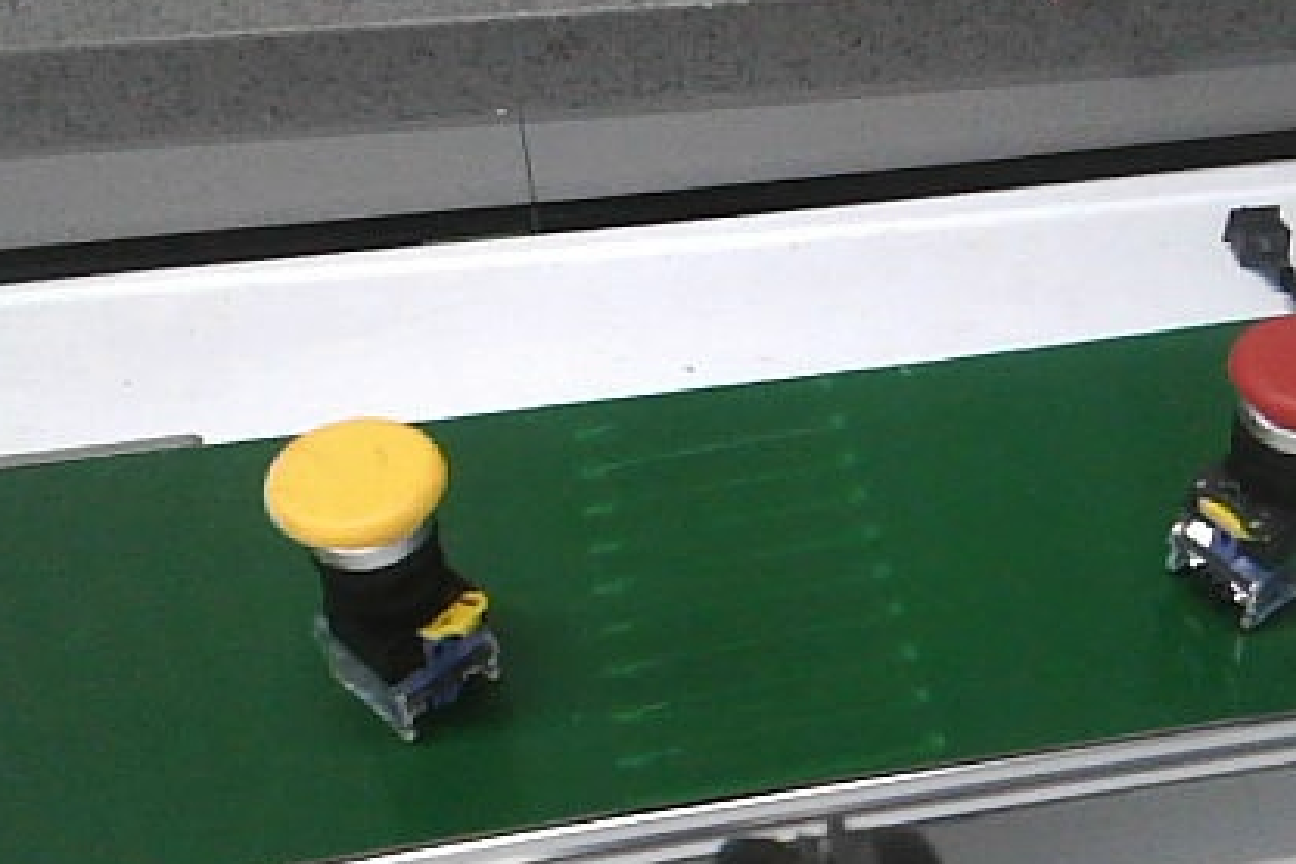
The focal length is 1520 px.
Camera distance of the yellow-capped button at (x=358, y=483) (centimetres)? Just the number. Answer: 33.2
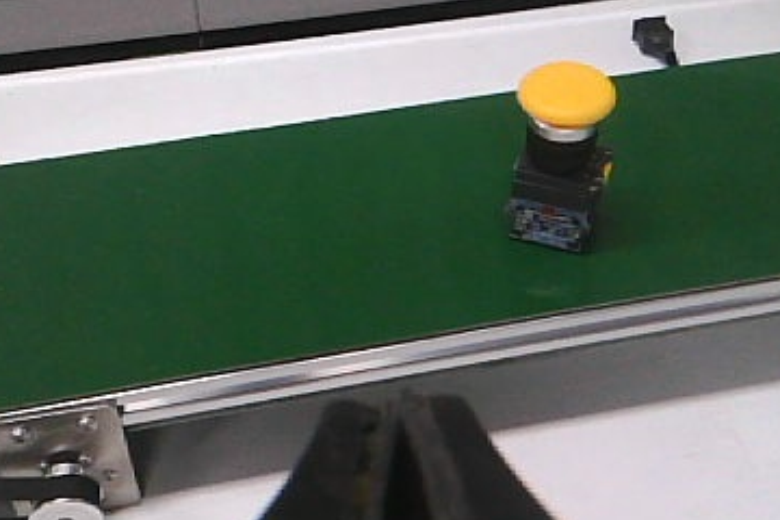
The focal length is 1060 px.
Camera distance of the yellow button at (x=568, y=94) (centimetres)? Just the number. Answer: 41.6
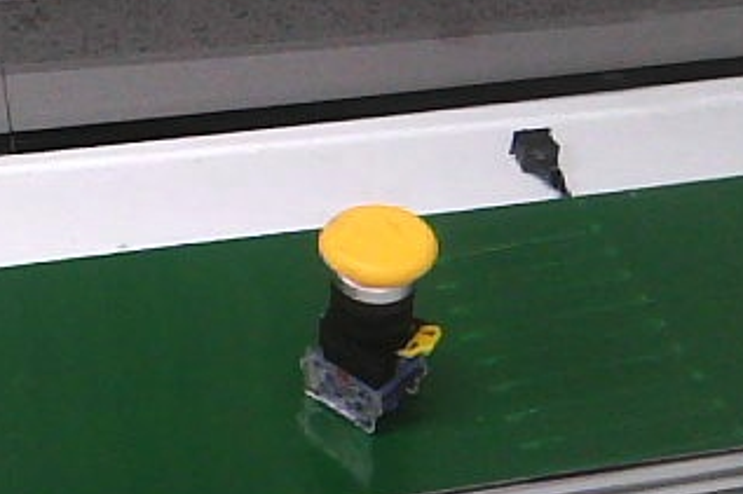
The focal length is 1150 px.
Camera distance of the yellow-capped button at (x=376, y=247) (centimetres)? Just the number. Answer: 36.5
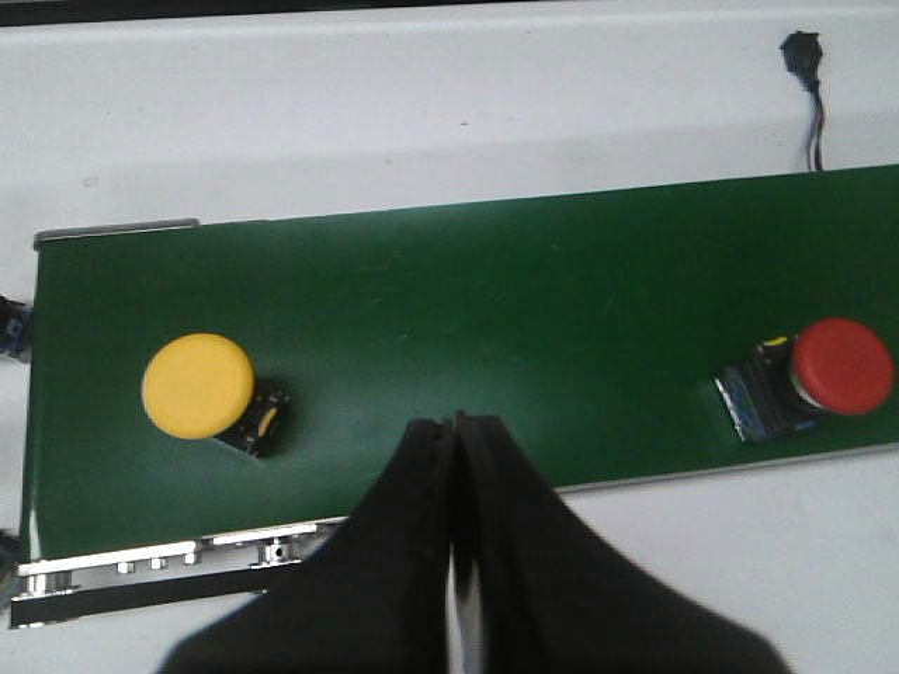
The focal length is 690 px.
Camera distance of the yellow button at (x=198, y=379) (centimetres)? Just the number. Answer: 26.3
